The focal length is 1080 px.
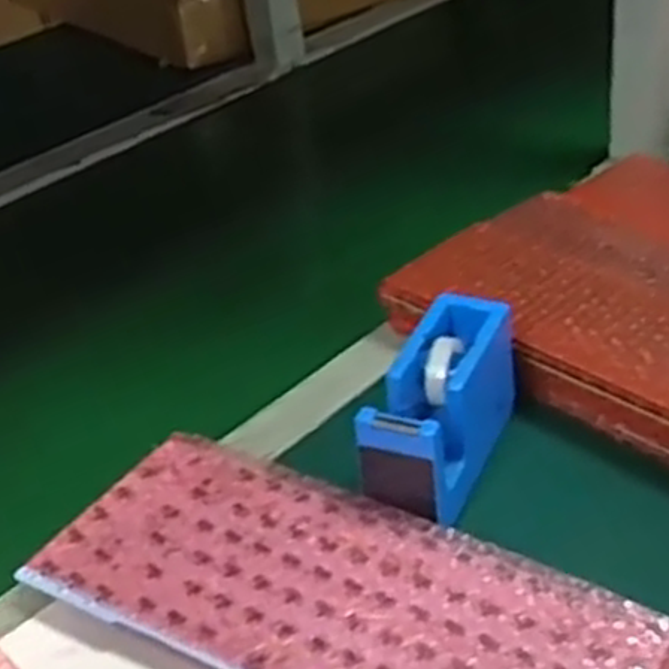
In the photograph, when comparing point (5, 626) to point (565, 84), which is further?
point (565, 84)

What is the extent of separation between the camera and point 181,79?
1232mm

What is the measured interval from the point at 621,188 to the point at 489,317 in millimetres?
368

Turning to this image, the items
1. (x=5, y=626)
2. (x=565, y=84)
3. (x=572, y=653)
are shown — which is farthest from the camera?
(x=565, y=84)

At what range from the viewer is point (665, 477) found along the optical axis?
618 mm

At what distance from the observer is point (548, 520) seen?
27.47 inches

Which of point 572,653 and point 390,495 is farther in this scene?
point 390,495

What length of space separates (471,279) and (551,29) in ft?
3.35

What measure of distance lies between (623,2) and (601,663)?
60.2 centimetres

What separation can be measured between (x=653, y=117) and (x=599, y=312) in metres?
0.34

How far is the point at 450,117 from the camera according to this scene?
70.95 inches

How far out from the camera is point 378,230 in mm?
1927

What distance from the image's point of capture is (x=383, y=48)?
5.824 ft

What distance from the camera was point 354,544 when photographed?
556mm

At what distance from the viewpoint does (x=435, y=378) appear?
59.6cm

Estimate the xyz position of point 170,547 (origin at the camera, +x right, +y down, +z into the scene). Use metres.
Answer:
(-0.085, 0.112, 0.571)

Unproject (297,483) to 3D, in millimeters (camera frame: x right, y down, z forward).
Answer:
(-19, 83, 600)

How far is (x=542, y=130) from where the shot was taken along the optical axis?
173.5 centimetres

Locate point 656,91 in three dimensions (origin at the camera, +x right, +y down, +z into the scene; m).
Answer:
(0.279, -0.209, 0.924)

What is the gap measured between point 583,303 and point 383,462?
0.20m

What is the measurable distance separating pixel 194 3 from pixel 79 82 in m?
0.15

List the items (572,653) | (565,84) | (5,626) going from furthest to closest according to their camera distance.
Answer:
(565,84) → (5,626) → (572,653)
